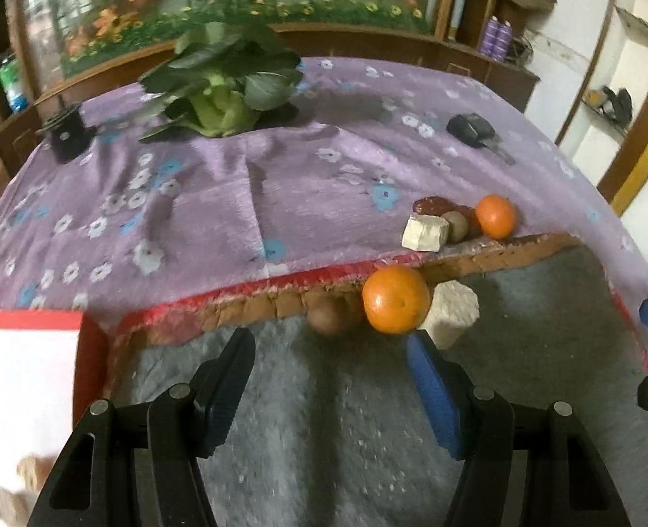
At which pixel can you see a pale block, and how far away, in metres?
(450, 311), 0.128 metres

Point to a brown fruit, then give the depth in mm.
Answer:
[329, 318], 129 mm

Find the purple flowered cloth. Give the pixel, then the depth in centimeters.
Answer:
(191, 192), 21.3 centimeters

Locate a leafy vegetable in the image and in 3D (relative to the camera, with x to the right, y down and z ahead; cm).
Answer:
(224, 83), at (-9.0, -16.2, 21.7)

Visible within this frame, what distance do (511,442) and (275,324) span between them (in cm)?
11.8

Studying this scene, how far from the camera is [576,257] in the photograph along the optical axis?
7.23 inches

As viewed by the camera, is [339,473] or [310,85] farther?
[310,85]

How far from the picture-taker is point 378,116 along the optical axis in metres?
0.309

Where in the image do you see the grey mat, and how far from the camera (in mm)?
[334,430], 119 mm

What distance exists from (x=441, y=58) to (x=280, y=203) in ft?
4.471

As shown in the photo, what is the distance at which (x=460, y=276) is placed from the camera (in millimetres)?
170

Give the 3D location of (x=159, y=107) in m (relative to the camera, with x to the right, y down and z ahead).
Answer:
(-0.139, -0.131, 0.192)

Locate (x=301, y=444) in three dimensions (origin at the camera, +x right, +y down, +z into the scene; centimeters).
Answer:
(-1.0, 7.9, 11.1)

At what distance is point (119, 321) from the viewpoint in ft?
0.461

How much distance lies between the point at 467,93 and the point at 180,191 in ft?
1.588

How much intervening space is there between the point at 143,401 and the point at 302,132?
24.4cm

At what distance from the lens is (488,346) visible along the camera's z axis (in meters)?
0.147

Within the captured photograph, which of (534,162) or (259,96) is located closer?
(259,96)

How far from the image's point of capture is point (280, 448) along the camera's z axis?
11.0 cm

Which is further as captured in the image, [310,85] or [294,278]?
[310,85]

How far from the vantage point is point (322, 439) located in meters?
0.115

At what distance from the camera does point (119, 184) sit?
0.719ft
